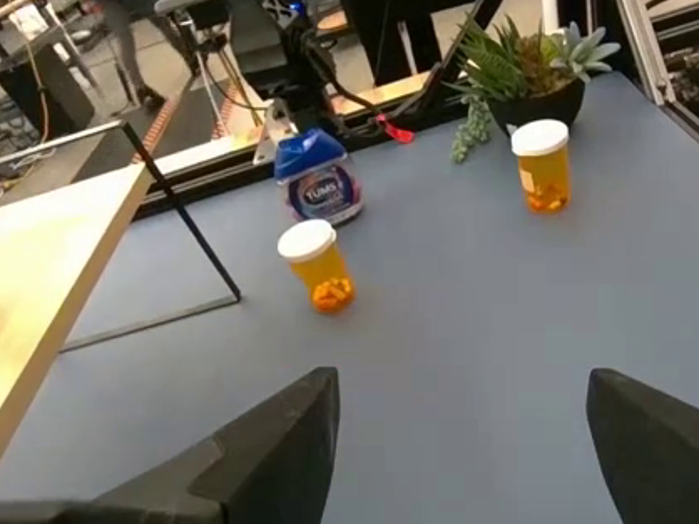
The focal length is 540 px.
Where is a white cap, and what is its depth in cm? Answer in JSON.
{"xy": [539, 138], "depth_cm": 43.8}
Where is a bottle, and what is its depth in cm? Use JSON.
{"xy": [313, 163], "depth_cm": 50.1}
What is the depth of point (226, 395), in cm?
40.8
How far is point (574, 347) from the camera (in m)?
0.354
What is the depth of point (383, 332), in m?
0.412
